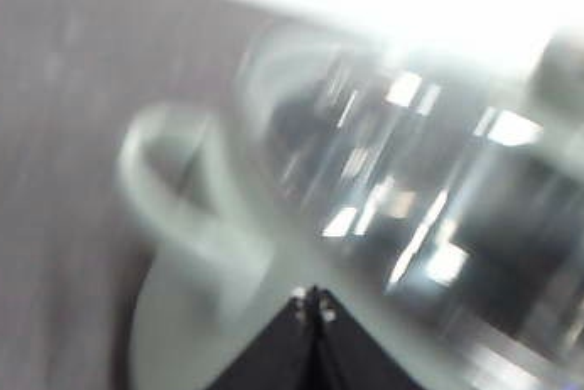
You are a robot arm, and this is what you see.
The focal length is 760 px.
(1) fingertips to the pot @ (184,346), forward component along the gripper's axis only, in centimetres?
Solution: 10.3 cm.
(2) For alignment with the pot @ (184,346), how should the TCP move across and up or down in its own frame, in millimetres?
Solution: 43 mm to the left, then 76 mm down.
